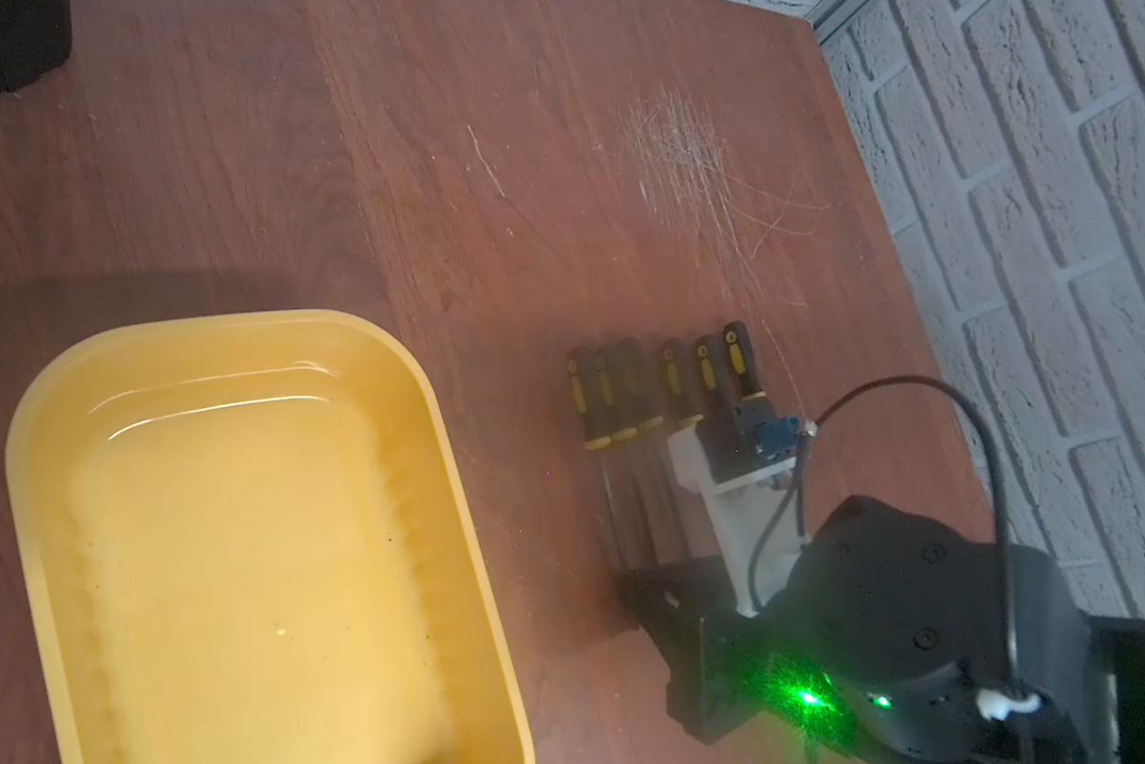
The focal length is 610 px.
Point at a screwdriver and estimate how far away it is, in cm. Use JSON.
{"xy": [594, 417], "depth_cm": 41.9}
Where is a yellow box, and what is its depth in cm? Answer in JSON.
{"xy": [267, 621], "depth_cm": 29.5}
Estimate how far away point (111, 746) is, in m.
0.246
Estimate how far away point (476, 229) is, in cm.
41.4
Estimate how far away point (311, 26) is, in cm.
39.5
